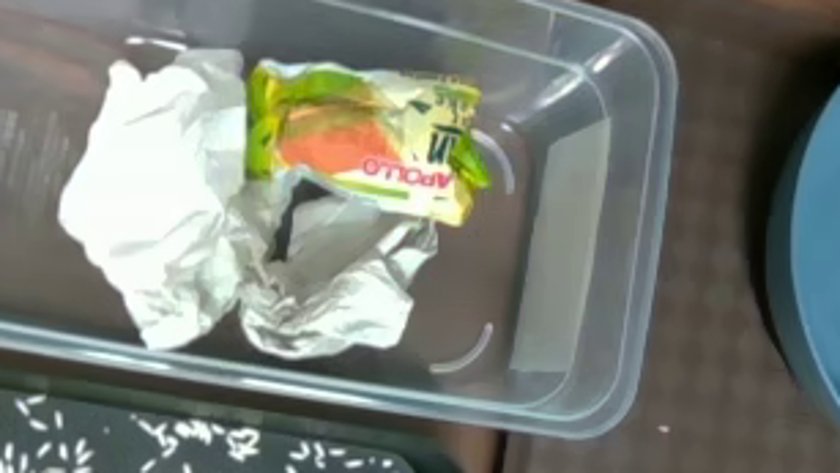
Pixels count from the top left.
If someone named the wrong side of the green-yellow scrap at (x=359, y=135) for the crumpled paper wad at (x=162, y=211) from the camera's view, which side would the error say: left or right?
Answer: right
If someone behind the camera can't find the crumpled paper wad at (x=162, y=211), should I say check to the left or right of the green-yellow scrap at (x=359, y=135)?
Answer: left
